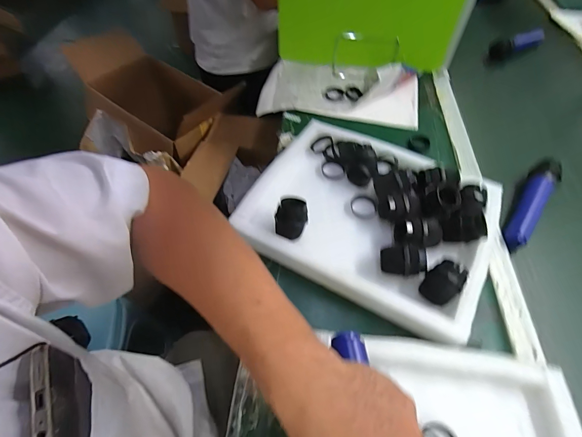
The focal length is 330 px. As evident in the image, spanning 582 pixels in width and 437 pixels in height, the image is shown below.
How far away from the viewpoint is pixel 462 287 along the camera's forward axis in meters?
0.439

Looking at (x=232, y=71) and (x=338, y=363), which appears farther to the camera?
(x=232, y=71)

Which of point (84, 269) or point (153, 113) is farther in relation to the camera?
point (153, 113)

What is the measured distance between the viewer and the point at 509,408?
375mm

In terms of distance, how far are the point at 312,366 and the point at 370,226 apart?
327 millimetres

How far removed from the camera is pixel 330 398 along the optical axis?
0.742 feet

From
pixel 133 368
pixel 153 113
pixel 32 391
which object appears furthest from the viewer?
pixel 153 113

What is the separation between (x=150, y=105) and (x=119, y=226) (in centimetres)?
120.7

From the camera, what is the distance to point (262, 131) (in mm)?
952

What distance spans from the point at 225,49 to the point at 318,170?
73.5cm

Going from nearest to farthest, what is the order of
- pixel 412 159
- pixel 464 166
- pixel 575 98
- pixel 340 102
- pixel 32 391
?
1. pixel 32 391
2. pixel 412 159
3. pixel 464 166
4. pixel 340 102
5. pixel 575 98

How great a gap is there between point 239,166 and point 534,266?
76.3cm

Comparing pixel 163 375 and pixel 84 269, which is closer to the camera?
pixel 84 269

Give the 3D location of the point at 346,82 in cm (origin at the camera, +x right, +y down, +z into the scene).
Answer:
(14.0, -34.2, 83.4)

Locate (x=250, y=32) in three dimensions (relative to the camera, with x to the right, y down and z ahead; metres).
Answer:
(-0.138, -0.632, 1.126)

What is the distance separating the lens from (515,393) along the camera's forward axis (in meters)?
0.379

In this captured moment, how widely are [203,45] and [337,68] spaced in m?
0.529

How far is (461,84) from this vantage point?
0.937 m

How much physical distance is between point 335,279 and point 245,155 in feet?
1.955

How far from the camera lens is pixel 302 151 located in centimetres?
60.7

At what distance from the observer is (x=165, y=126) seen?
130.7 cm

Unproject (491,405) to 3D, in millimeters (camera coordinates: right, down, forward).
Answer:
(231, 215, 383)

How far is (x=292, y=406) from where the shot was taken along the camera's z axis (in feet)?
0.735
